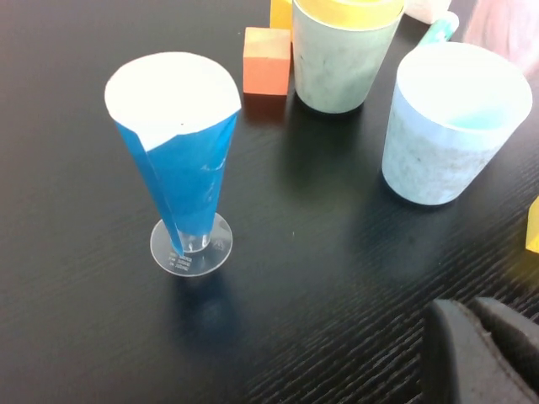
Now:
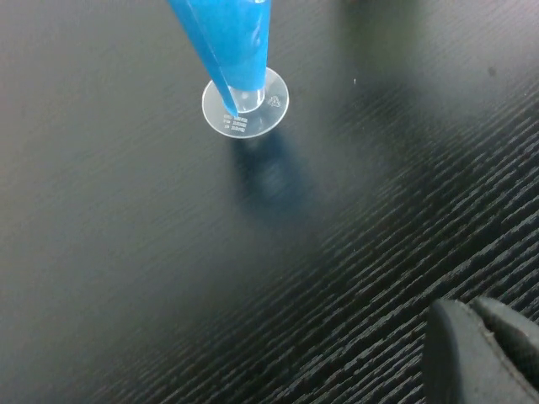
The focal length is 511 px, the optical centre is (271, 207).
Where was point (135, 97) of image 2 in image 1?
[86, 226]
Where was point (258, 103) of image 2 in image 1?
[203, 246]
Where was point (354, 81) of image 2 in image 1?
[293, 234]
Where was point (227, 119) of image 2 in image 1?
[173, 256]
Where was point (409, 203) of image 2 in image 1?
[335, 355]
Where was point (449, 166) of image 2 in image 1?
[372, 323]
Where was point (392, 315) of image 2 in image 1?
out of view
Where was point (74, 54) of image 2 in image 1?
[34, 179]
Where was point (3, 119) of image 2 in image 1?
out of view
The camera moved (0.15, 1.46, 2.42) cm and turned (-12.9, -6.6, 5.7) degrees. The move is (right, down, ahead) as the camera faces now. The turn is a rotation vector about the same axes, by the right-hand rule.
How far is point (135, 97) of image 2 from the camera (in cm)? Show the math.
Match in image 1: (86, 226)
Lens distortion: small
Corrected for the turn = (86, 226) rotated by (12.9, 6.6, -5.7) degrees = (145, 126)
Disparity in y = 126 − 97 = 29 px
Pixels from centre = 126 − 207 = -81 px
Depth = (focal length × move down − pixels from centre × move ahead) ÷ disparity = (511 × 1.46 − (-81) × 2.42) ÷ 29 = (746.06 − (-196.02)) ÷ 29 = 942.08 ÷ 29 = 32.5 cm
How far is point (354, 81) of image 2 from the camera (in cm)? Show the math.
Match in image 1: (293, 234)
Lens distortion: small
Corrected for the turn = (293, 234) rotated by (12.9, 6.6, -5.7) degrees = (350, 112)
Disparity in y = 112 − 81 = 31 px
Pixels from centre = 112 − 207 = -95 px
Depth = (focal length × move down − pixels from centre × move ahead) ÷ disparity = (511 × 1.46 − (-95) × 2.42) ÷ 31 = (746.06 − (-229.9)) ÷ 31 = 975.96 ÷ 31 = 31.5 cm
